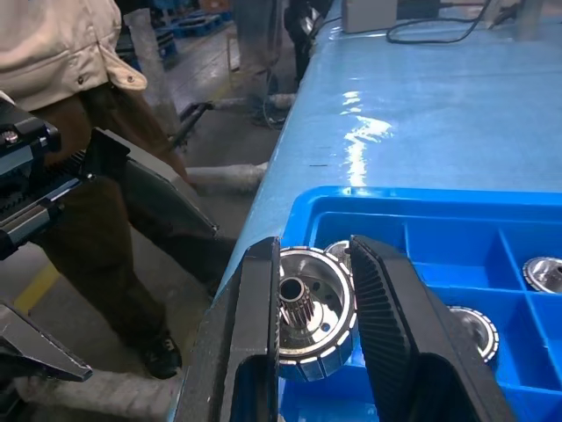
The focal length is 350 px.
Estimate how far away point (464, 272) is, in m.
0.224
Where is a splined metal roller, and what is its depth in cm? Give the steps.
Location: (312, 324)
Edges: (317, 249), (317, 379)
Size in the image = 379 − 249 = 130 px
Actual size ≈ 4.2 cm
Distance = focal length × actual size / size in the image = 350 × 4.2 / 130 = 11.3 cm
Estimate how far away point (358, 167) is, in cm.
35.5
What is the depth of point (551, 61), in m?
0.532
